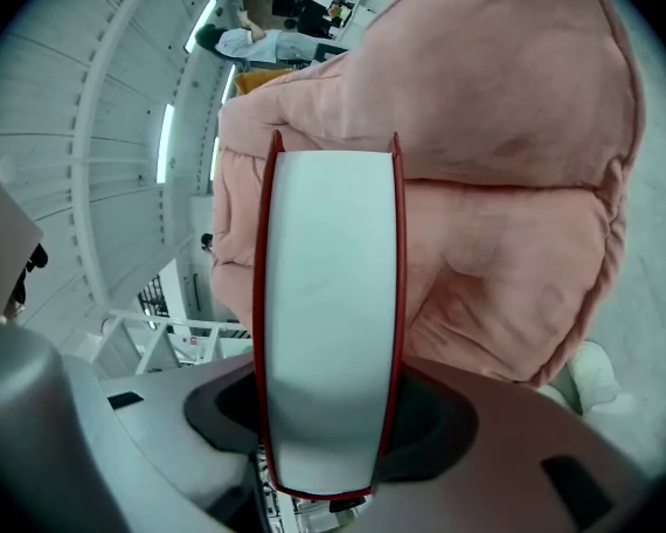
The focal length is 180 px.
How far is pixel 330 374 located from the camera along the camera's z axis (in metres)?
0.08

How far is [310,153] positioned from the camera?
0.08m

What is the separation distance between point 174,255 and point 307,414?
4407 mm

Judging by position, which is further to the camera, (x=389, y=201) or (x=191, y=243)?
(x=191, y=243)

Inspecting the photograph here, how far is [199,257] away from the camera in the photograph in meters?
4.05

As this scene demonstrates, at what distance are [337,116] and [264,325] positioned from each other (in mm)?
230

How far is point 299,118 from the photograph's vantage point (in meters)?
0.23

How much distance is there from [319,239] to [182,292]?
4.99 metres

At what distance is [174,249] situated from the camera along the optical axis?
9.906ft

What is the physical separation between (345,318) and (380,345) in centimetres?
2.1

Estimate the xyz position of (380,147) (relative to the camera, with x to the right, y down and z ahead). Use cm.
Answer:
(5.2, -13.0, 16.8)

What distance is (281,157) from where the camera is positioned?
80mm

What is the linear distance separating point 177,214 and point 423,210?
4.61 m

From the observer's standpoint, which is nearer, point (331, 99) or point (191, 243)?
point (331, 99)

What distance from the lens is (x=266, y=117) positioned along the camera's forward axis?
27.7cm

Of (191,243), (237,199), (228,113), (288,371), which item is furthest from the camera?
(191,243)

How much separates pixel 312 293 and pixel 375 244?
3.6 centimetres

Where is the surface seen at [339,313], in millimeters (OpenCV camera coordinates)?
(3, 21, 78)

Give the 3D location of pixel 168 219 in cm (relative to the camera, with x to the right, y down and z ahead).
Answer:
(-328.6, -93.2, 270.1)

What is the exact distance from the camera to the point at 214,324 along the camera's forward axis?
114.4 centimetres

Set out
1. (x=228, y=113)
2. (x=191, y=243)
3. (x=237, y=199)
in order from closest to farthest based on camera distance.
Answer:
(x=228, y=113) < (x=237, y=199) < (x=191, y=243)

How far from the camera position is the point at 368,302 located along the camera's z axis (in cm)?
7.8

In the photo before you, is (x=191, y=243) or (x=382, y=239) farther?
(x=191, y=243)
